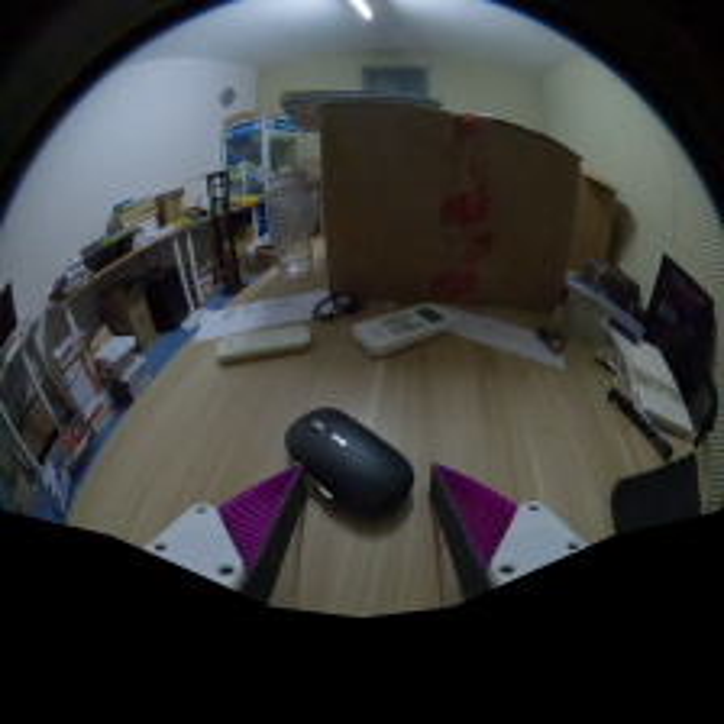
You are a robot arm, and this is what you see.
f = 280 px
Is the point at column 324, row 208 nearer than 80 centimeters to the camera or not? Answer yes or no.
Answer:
Yes.
